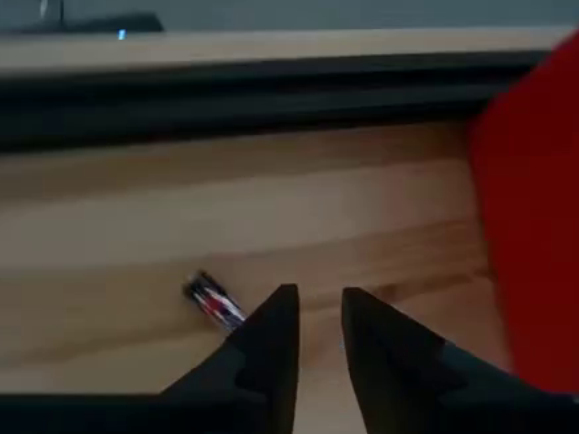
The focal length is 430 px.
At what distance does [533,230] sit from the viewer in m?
0.14

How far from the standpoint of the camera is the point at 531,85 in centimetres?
13.6

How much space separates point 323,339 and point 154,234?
6.9 cm

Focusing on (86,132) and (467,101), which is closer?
(86,132)

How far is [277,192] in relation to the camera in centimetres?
15.6

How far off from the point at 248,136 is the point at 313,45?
4.3cm

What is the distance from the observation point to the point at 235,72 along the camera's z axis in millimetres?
139

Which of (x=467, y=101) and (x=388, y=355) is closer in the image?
(x=388, y=355)

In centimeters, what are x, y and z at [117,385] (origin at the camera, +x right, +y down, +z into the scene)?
(-5.5, 5.4, 13.3)

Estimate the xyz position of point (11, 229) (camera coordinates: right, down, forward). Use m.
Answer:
(-0.089, 0.004, 0.134)

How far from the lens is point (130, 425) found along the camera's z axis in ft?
0.11

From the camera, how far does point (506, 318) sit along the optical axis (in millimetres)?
164

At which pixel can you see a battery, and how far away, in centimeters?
(212, 302), 14.3 centimeters

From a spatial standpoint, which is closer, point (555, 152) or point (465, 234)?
point (555, 152)

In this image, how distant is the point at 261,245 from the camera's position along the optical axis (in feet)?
0.50

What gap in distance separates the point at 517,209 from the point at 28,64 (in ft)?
0.55

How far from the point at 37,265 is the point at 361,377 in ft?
0.35

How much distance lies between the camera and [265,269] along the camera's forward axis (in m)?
0.15
